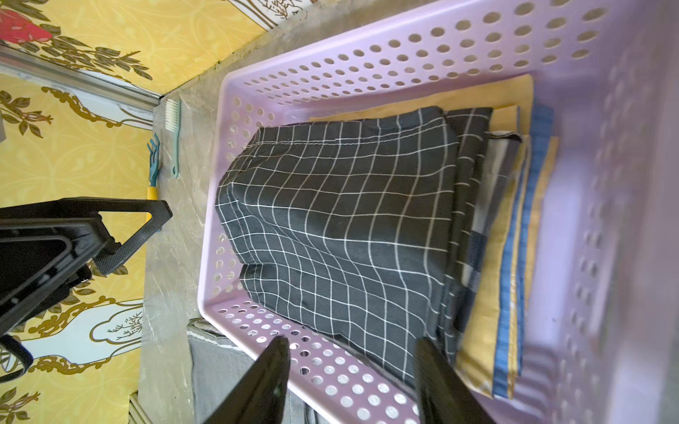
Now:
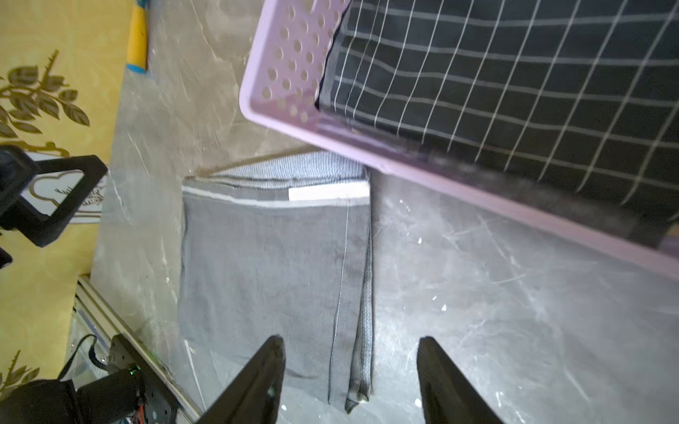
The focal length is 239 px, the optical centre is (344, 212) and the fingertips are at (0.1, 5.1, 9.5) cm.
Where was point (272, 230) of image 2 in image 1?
[246, 366]
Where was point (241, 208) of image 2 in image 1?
[224, 349]
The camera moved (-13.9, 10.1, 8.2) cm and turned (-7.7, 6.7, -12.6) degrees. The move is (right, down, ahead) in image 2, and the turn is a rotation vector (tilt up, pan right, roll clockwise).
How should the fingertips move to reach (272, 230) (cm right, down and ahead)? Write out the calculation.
Match in image 1: (246, 366)
Lens distortion: small
Without the rotation = (246, 366) rotated by (7.7, -6.7, 12.6) degrees = (192, 305)
Shift in x = 192 - 272 = -80 px
Pixels from centre = 192 - 344 = -152 px
Depth = (focal length × move right - pixels from centre × move ahead) / shift = (239 × (-13.9) - (-152) × 8.2) / (-80) = (-3322.1 - (-1246.4)) / (-80) = -2075.7 / (-80) = 25.9 cm
Right of the camera ≈ -7.8 cm
Down from the camera ≈ 1.8 cm
From the fingertips = (right, down, depth) - fingertips = (-7.8, 1.8, 25.9) - (0.1, 5.1, 9.5) = (-7.9, -3.3, 16.4) cm
If I closed now, would that point be between the fingertips? no
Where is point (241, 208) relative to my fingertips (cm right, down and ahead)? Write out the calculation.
Match in image 1: (224, 349)
Lens distortion: small, but non-square pixels can throw off triangulation
Estimated depth ≈ 26.7 cm
Right of the camera = (x - centre x) × depth / focal length = (241 - 344) × 26.7 / 239 = -11.5 cm
Down from the camera = (y - centre y) × depth / focal length = (208 - 212) × 26.7 / 239 = -0.4 cm
From the fingertips = (right, down, depth) - fingertips = (-11.5, -0.4, 26.7) - (0.1, 5.1, 9.5) = (-11.6, -5.5, 17.2) cm
If I closed now, would that point be between the fingertips? no
